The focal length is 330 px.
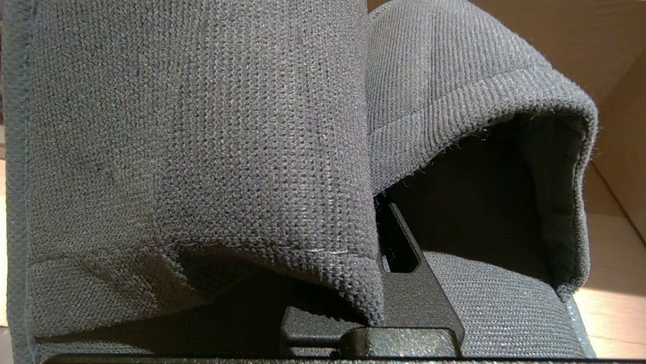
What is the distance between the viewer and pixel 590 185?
3.456 feet

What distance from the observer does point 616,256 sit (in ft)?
2.884

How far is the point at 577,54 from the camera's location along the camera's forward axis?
1038 millimetres

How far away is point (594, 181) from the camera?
3.508 ft

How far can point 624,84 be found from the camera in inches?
41.48

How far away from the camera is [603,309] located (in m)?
0.776

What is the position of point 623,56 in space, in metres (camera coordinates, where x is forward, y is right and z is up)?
(1.019, 0.940, 0.397)

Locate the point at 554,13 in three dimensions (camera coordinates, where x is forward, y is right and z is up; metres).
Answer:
(0.973, 0.692, 0.508)

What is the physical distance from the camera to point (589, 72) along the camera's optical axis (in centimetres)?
106.7

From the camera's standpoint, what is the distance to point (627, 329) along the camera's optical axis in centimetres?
74.8

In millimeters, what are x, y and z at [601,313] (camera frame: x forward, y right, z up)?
(770, 659, -312)

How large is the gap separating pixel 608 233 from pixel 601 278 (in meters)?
0.175

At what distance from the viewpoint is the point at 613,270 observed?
2.788 ft
